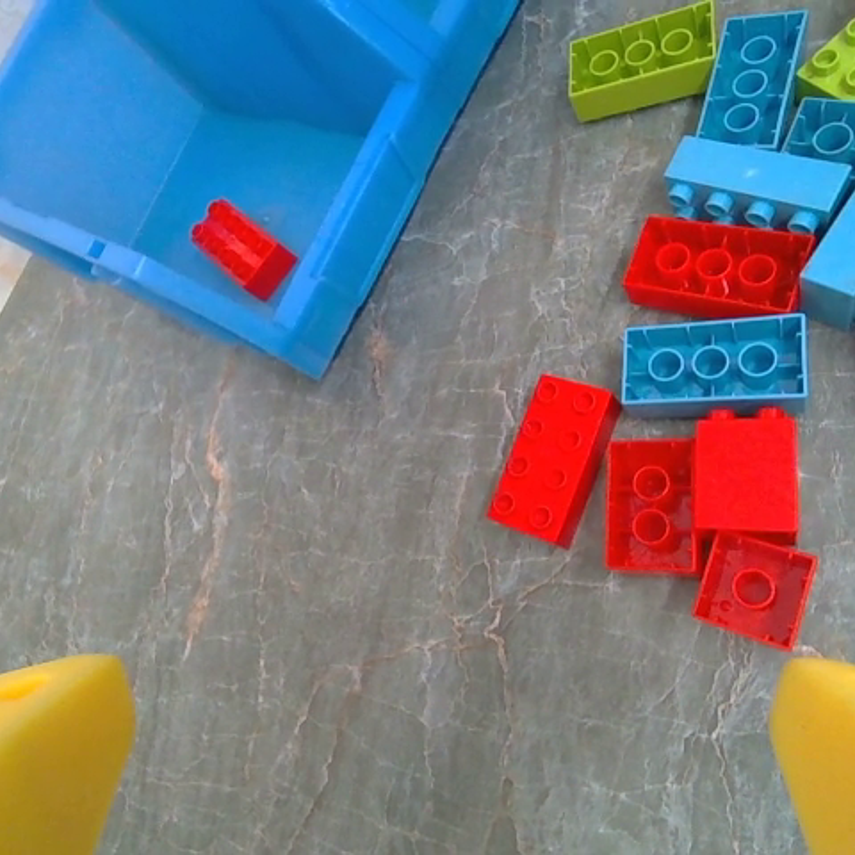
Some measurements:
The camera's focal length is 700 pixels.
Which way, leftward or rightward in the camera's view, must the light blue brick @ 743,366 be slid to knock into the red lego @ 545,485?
Leftward
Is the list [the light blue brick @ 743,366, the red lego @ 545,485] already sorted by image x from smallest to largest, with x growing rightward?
No
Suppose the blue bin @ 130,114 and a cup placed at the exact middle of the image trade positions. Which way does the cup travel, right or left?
Left
